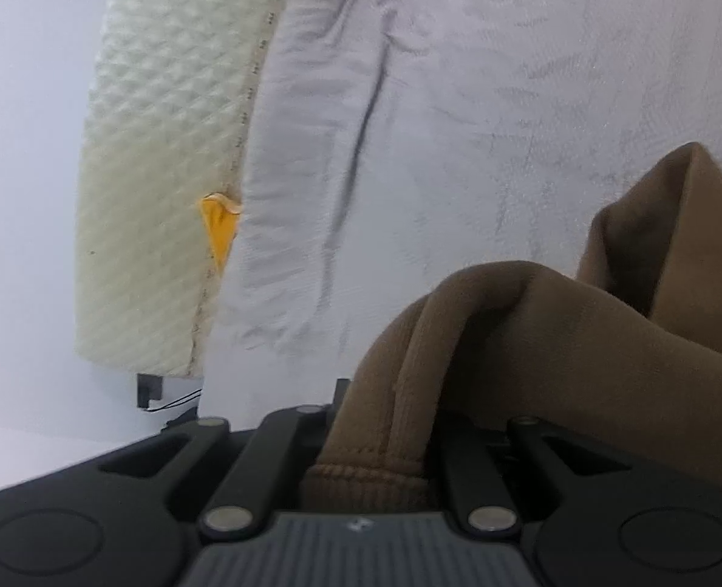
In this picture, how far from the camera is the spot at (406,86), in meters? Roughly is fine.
0.54 meters.

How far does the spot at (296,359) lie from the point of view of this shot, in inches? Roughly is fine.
30 inches.

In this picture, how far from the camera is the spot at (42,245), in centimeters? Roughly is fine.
100 centimeters.

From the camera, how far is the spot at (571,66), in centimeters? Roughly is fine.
30 centimeters.

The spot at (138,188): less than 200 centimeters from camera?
Yes.

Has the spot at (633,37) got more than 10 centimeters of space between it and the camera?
Yes.

